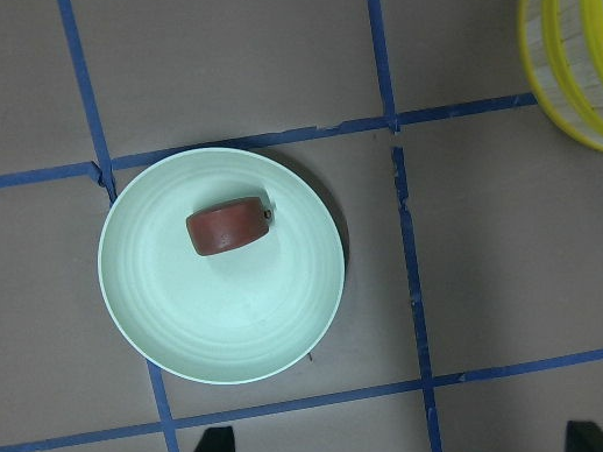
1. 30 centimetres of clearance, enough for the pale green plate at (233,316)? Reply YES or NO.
YES
